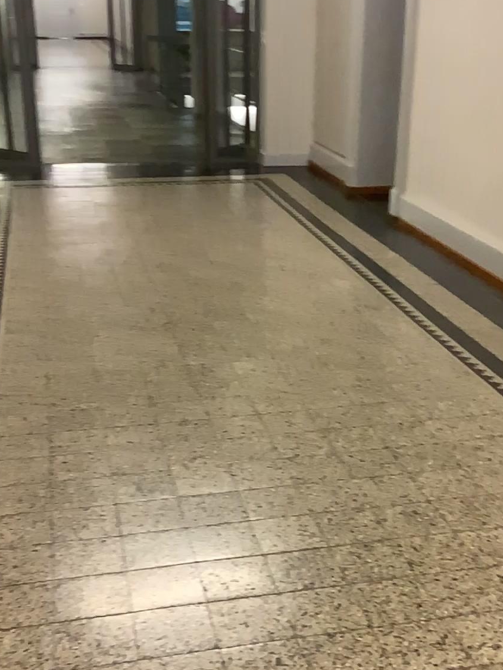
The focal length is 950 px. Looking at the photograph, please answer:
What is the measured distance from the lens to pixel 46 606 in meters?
2.47

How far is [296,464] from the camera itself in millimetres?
3259

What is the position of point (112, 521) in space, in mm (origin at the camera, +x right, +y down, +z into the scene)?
(-426, 575, 2885)

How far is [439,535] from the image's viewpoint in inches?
111

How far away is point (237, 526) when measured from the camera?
9.39 ft

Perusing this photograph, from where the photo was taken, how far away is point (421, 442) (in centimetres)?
343

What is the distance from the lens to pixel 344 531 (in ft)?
9.30

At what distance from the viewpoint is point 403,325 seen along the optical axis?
15.3 feet

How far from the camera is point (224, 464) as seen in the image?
3.26 m

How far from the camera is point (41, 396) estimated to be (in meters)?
3.82
